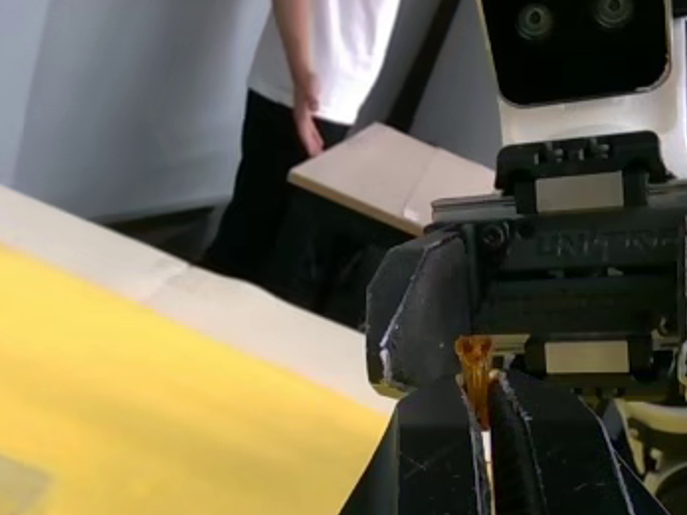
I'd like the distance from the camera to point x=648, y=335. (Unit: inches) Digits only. 6.4
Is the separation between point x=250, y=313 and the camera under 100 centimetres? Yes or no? Yes.
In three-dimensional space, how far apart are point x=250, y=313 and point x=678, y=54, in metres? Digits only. 0.547
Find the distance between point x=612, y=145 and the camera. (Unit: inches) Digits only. 6.9
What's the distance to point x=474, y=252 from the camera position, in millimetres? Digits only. 176
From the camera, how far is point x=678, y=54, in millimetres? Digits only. 173
